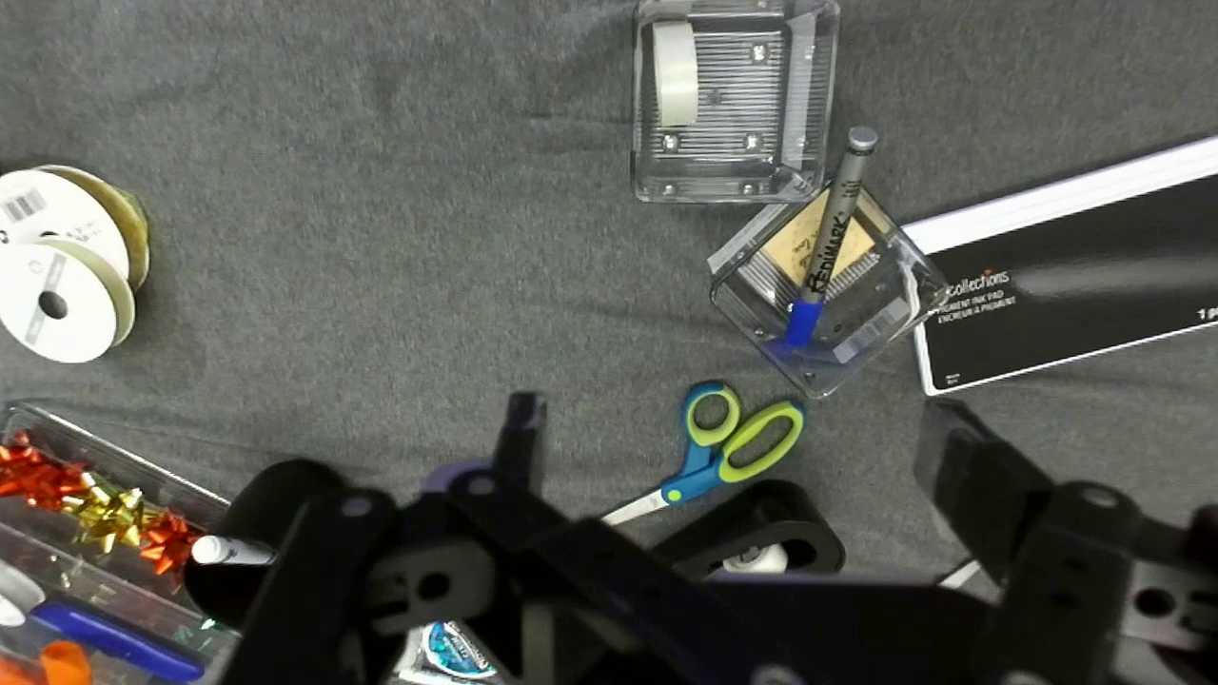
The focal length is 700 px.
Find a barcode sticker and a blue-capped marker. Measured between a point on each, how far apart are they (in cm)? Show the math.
Barcode sticker: pixel (890, 317), depth ~ 47.6 cm
Blue-capped marker: pixel (860, 139), depth ~ 34.2 cm
Difference across the image ~ 10.7 cm
Depth difference = 47.6 - 34.2 = 13.4 cm
Straight-line distance = sqrt(difference across the image**2 + depth difference**2) = sqrt(10.7**2 + 13.4**2) = 17.1 cm
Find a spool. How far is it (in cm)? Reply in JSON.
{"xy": [49, 207], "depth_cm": 45.5}
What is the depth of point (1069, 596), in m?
0.085
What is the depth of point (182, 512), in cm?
55.8
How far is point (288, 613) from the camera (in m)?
0.085
